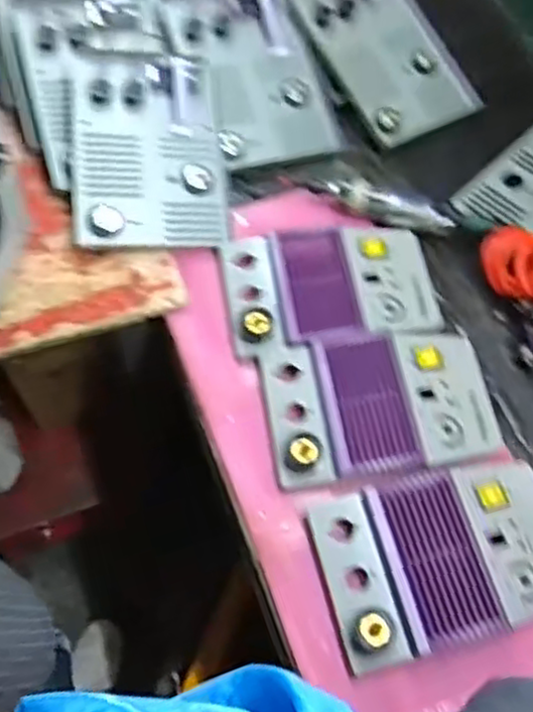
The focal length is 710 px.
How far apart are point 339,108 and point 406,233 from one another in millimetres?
243

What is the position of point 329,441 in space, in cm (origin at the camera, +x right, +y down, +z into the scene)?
(6.4, 8.5, 72.4)

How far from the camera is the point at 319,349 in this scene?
0.766m

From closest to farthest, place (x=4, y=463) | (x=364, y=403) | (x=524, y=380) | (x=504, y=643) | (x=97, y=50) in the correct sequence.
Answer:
(x=504, y=643)
(x=364, y=403)
(x=524, y=380)
(x=97, y=50)
(x=4, y=463)

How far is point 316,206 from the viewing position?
911 mm

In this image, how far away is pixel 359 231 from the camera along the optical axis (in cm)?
86.5

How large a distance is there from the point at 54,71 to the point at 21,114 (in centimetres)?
7.0

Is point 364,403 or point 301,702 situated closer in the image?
point 301,702

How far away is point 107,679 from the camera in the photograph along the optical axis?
1298mm

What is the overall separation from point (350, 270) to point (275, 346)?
0.125 meters

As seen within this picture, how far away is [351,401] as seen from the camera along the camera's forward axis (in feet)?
2.405

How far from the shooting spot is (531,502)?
0.712 m

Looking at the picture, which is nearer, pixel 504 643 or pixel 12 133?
pixel 504 643

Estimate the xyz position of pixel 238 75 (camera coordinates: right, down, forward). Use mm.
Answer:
(-39, -389, 973)

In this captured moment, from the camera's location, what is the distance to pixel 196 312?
0.809m

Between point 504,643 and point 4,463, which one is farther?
point 4,463

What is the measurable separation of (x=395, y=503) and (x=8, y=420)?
2.618 feet

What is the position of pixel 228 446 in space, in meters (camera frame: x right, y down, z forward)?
(-0.040, 0.093, 0.742)

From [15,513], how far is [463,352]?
2.603ft

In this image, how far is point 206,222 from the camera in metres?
0.860

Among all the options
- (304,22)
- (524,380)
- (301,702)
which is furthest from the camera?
(304,22)

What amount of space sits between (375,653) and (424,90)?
774 mm

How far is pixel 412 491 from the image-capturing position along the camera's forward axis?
691mm
